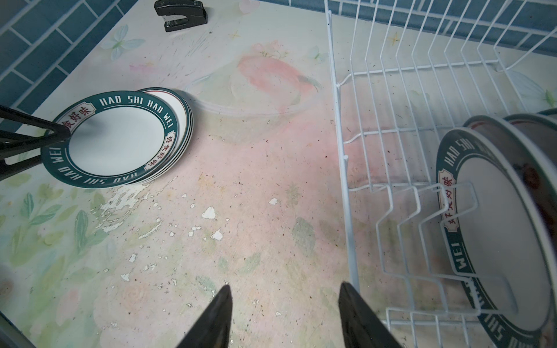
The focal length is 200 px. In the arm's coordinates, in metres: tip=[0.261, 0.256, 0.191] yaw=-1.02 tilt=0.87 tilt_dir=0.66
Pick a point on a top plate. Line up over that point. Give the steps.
Top plate: at (115, 147)
Where the gripper would land: (298, 278)
Offset right in the image ≈ -0.307 m
Offset up in the image ≈ 0.196 m
Image right, in the arm's axes = (cos(yaw), sin(yaw)) = (cos(-1.02), sin(-1.02)) = (0.523, -0.852)
Image up, in the arm's axes = (-sin(yaw), cos(yaw)) = (0.852, 0.523)
Move = offset right * image right + offset up * image up = -0.307 * (0.523, -0.852) + 0.196 * (0.852, 0.523) = (0.006, 0.364) m
New position = tip + move = (0.261, 0.256) + (0.006, 0.364) = (0.267, 0.620) m
Distance to move = sqrt(0.006^2 + 0.364^2) = 0.364 m
Lined up already (within 0.02 m)? 0.364 >= 0.02, so no
